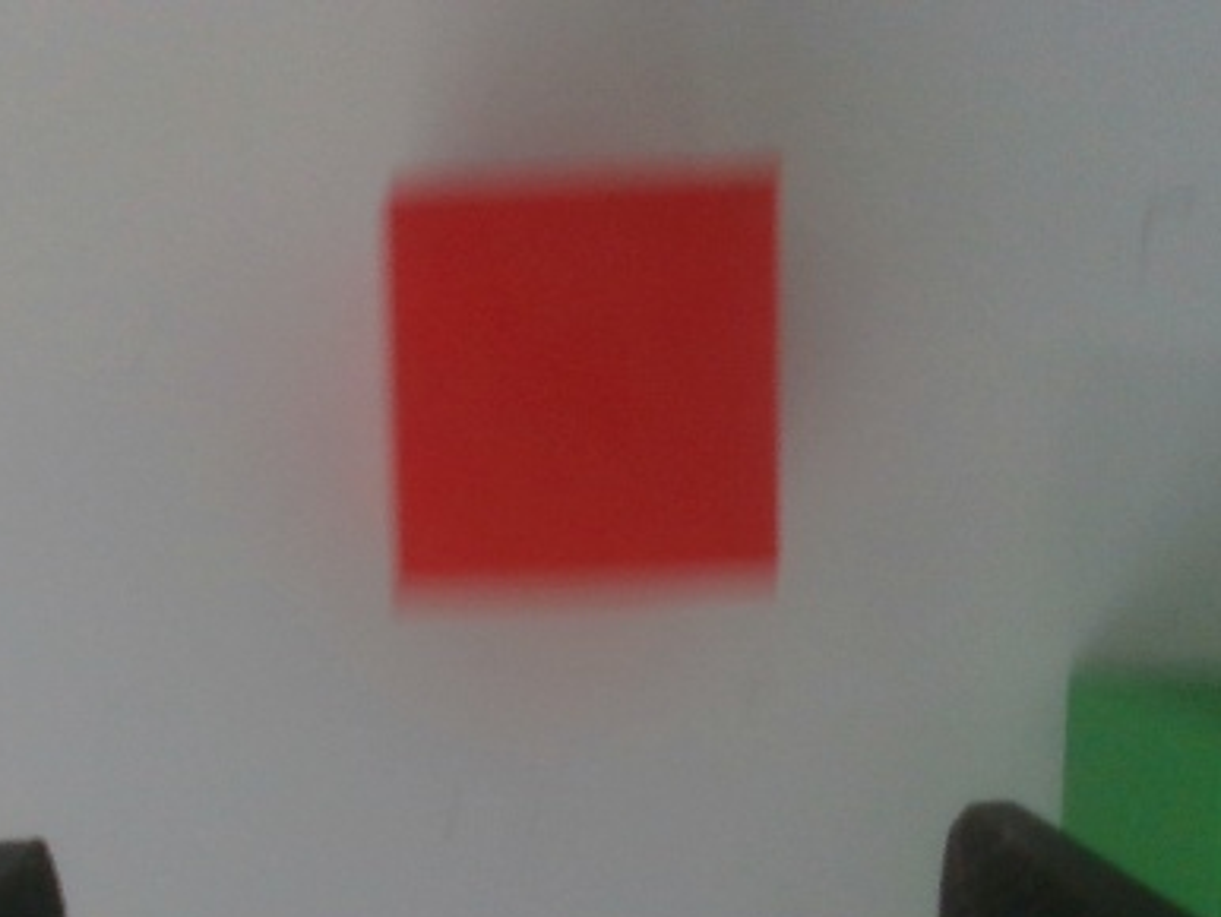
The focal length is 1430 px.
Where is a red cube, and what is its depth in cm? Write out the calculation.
Location: (583, 283)
Edge pixels: (581, 175), (593, 580)
Size in the image = √((593 − 581)² + (580 − 175)²) = 405 px
Physical size ≈ 5.1 cm
Depth = focal length × physical size ÷ size in the image = 1430 × 5.1 ÷ 405 = 18.0 cm
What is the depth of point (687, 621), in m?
0.23
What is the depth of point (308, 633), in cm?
23.3
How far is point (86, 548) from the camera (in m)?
0.23
